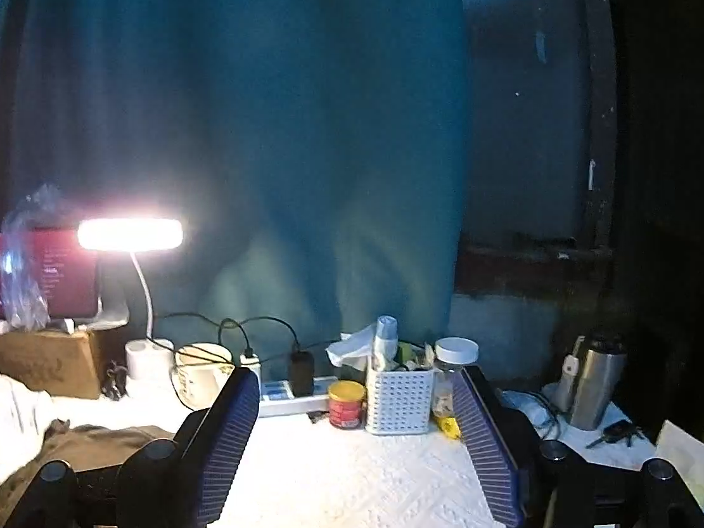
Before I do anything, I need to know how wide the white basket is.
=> 9.7 centimetres
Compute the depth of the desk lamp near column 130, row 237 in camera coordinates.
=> 49.1 centimetres
